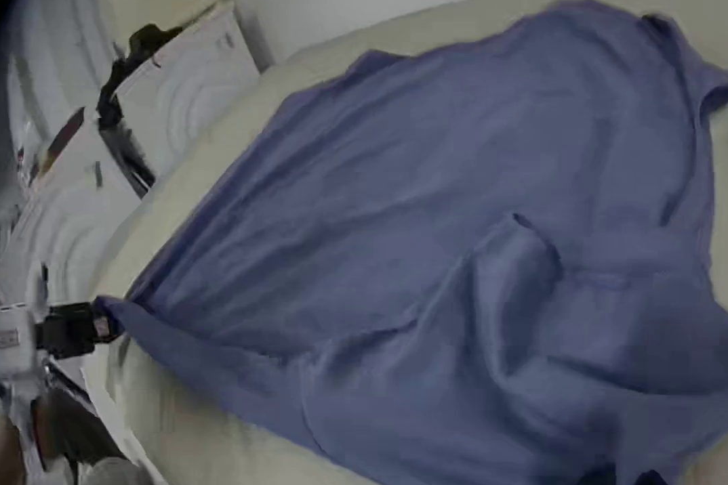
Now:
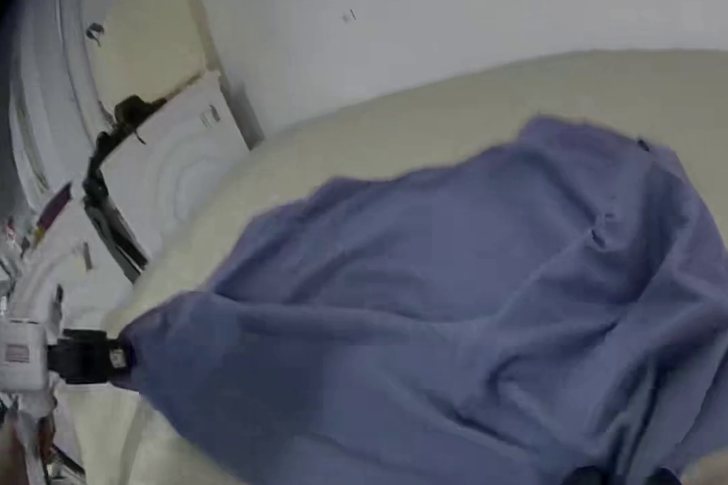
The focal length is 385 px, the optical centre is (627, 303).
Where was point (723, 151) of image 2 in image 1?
[715, 38]
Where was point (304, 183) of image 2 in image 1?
[332, 77]
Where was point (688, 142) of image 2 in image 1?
[686, 32]
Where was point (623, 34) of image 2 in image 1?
out of view
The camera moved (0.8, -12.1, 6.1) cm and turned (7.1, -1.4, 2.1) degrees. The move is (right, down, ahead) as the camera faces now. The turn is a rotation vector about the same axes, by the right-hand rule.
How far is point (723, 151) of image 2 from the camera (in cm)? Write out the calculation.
Match in image 1: (715, 38)
Lens distortion: too large to triangulate
Depth ≈ 36.2 cm
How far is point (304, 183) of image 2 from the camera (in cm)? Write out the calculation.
Match in image 1: (332, 77)
Lens distortion: too large to triangulate
Depth ≈ 46.1 cm
